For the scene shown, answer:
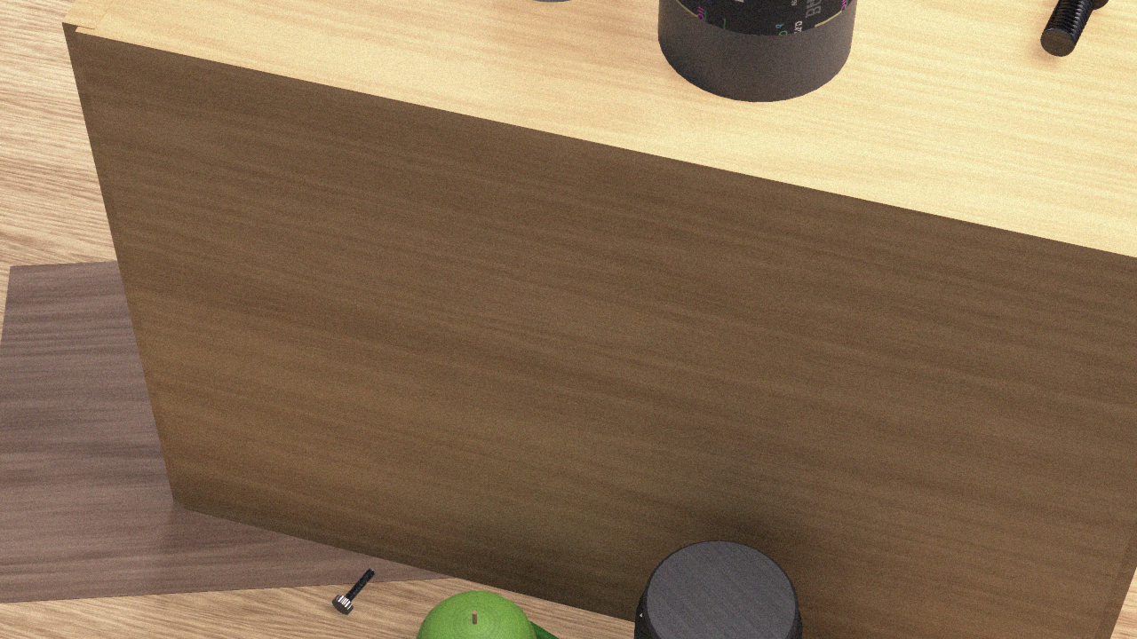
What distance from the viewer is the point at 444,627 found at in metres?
1.165

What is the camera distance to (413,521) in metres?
1.222

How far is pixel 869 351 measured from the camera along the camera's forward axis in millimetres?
1002

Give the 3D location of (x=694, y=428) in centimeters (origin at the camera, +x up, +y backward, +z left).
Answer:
(-5.4, -108.3, -6.2)

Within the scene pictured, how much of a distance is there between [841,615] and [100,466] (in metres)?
0.450

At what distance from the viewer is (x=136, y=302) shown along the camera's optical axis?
114.6 centimetres

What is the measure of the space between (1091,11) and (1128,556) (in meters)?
0.270

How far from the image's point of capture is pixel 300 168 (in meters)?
1.020

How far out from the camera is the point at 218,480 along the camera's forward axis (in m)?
1.249

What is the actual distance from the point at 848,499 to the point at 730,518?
0.071 meters

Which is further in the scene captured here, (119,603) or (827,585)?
(119,603)

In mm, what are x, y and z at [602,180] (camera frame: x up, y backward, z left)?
(61, -967, -15)

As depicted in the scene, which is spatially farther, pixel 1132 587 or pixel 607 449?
pixel 1132 587

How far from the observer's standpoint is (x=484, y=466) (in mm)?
1161

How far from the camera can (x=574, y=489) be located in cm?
115.3

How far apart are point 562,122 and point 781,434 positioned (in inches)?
8.22

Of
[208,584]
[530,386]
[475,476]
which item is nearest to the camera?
[530,386]
